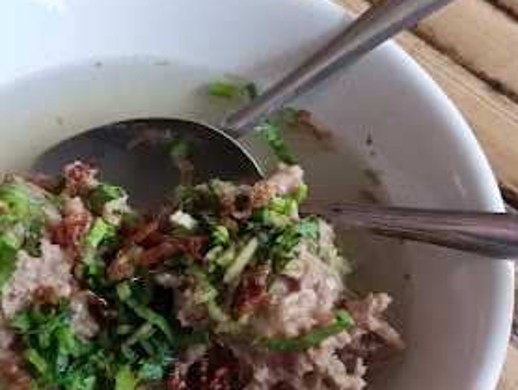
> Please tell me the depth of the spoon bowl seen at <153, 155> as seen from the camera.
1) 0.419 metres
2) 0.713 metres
1
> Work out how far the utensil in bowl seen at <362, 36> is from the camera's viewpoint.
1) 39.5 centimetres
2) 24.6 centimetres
1
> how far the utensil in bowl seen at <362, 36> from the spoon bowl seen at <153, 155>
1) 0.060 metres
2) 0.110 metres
1
